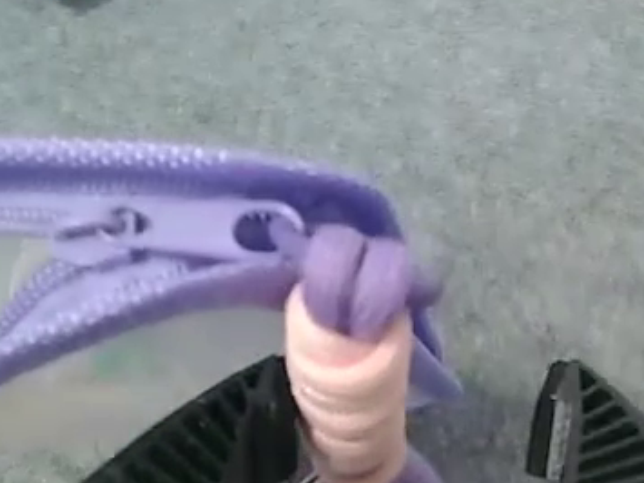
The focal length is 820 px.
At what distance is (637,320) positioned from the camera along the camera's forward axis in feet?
0.980

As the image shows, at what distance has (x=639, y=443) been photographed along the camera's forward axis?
0.344ft

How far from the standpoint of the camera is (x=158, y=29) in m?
0.457

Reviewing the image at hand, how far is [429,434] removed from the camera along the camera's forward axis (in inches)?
11.15

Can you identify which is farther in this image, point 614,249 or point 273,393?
point 614,249

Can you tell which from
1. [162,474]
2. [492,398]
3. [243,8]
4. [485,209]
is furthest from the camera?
[243,8]

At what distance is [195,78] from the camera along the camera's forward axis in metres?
0.425

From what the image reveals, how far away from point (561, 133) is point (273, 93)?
0.143 meters

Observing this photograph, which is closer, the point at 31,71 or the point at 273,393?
the point at 273,393

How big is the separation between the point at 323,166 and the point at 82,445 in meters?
0.155

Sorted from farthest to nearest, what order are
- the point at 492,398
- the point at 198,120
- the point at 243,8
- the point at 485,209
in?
the point at 243,8, the point at 198,120, the point at 485,209, the point at 492,398

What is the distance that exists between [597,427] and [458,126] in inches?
10.82

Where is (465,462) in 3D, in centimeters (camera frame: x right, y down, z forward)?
(4.8, 7.4, 27.5)

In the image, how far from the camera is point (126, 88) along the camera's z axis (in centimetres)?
42.9

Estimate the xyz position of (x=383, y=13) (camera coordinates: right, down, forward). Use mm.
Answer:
(33, -123, 437)

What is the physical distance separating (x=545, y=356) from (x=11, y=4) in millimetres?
380

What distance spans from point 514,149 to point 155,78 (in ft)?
0.627

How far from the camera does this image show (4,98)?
1.436ft

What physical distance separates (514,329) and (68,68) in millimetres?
282

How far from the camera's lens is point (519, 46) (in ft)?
1.323

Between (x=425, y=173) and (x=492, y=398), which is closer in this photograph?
(x=492, y=398)

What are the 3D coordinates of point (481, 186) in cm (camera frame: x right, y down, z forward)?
(6.9, -2.4, 35.0)

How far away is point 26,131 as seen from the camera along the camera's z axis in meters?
0.419
